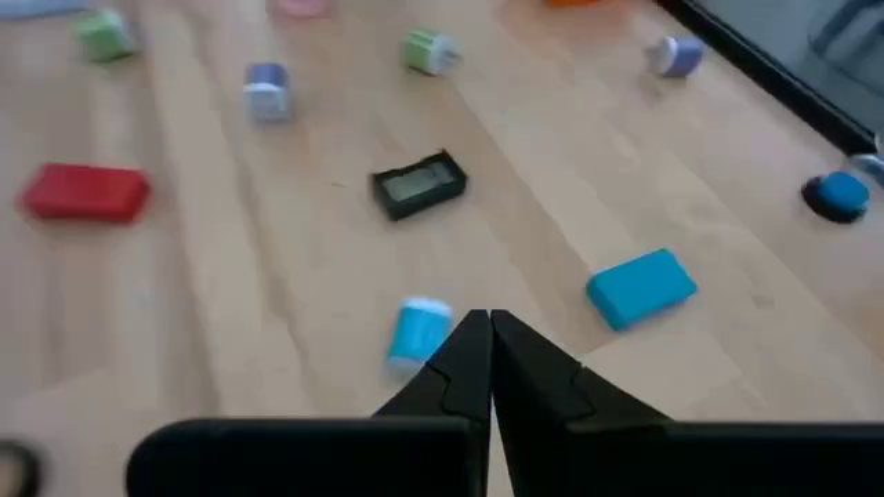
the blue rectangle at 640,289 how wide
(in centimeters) Somewhere near 3.7cm.
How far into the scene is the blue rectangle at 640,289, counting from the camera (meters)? It's about 0.278m away.
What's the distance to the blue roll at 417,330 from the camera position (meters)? Somewhere near 0.233m.
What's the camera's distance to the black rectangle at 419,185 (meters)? Somewhere near 0.311m.
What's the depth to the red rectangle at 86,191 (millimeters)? 277mm or so.
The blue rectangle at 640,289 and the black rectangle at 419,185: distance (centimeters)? About 15.8cm apart.
